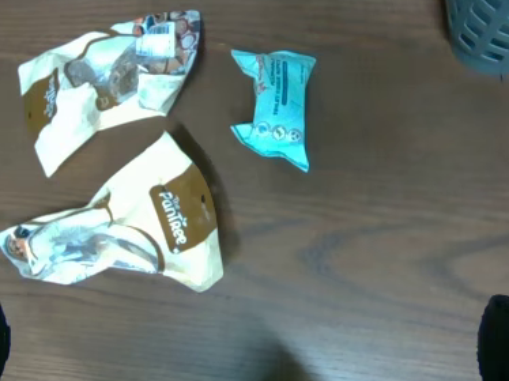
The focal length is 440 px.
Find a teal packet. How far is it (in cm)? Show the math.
Position in the image: (274, 108)
Opposite edges: (268, 156), (273, 51)
Apparent span = sqrt((273 - 268)**2 + (156 - 51)**2) = 105 px
True span ~ 10.5 cm
Distance from the camera = focal length * true span / apparent span = 440 * 10.5 / 105 = 44.0 cm
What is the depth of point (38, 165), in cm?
49.3
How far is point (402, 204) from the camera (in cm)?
41.0
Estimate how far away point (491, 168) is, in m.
0.403
